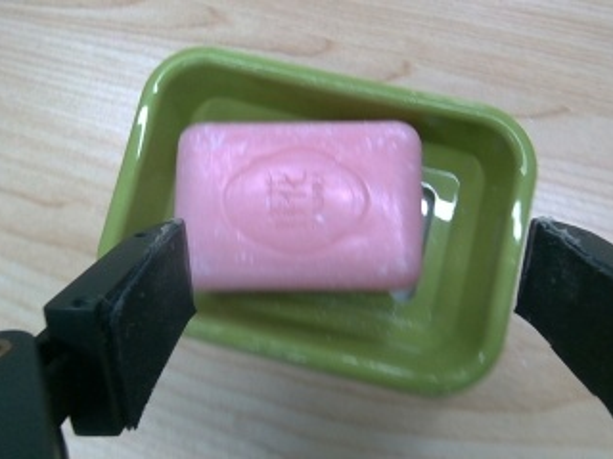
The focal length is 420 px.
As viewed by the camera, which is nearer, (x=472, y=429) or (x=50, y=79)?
(x=472, y=429)

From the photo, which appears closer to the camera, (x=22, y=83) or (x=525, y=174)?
(x=525, y=174)

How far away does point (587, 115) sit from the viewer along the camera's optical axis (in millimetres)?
160

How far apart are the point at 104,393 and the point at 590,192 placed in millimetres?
175

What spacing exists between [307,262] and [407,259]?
0.091ft

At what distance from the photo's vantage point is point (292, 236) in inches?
4.53

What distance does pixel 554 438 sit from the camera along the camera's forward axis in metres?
0.138

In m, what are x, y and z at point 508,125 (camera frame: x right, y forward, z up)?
(0.062, 0.123, 0.032)

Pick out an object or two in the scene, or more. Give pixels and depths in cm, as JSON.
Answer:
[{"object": "green soap dish", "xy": [491, 251], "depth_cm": 13.2}]

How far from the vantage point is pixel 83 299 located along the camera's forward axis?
2.51 inches

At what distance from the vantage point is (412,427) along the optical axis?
145mm

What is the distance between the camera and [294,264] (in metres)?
0.115

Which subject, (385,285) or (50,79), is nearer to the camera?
(385,285)

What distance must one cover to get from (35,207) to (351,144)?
0.133 meters

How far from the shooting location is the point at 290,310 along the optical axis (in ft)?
0.500

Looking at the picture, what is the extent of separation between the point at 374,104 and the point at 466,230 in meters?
0.060

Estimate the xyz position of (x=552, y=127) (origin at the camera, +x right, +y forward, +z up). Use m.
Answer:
(0.099, 0.161, 0.041)

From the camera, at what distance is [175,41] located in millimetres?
172
